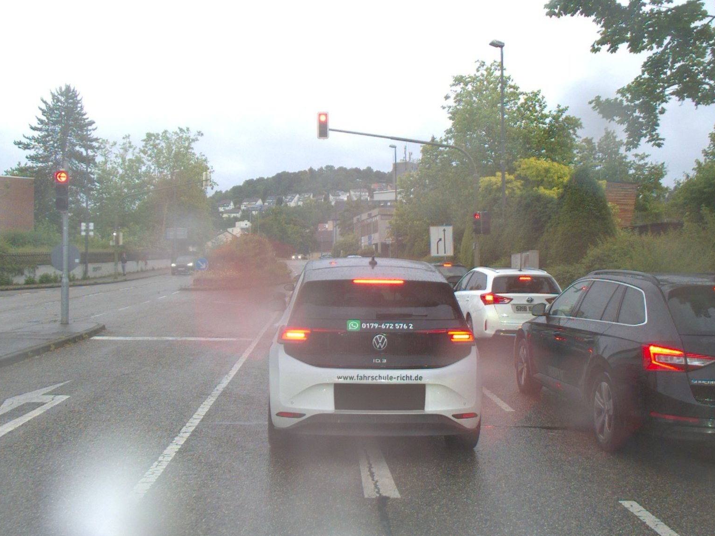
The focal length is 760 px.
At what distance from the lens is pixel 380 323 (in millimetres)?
5828

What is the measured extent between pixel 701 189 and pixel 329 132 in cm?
1324

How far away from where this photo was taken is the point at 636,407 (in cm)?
579

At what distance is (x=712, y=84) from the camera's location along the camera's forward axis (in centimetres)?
1415

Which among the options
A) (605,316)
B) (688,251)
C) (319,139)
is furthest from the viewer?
(319,139)

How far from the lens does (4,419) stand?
7225 mm

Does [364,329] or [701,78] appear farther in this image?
[701,78]

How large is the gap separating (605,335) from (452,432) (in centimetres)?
175

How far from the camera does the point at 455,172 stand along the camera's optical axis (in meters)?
54.4

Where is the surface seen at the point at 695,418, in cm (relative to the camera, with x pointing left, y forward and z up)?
(-244, 552, -104)

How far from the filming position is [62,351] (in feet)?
41.4

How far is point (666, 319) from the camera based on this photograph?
18.9 ft

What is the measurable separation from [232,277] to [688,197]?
2056cm

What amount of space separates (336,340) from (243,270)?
32597 mm

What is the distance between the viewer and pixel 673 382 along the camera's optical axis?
572 cm

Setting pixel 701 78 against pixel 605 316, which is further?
pixel 701 78

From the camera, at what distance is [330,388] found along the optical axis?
574 centimetres

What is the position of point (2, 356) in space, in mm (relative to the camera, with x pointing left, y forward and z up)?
(5186, 10971, -1228)

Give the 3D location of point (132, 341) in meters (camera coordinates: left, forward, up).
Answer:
(4.28, 14.38, -1.33)

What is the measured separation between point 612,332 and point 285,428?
291cm

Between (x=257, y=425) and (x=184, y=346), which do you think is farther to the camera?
(x=184, y=346)

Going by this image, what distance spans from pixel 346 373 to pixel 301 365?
34cm

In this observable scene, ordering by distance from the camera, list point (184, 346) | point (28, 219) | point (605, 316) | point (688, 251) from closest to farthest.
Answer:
point (605, 316) < point (184, 346) < point (688, 251) < point (28, 219)
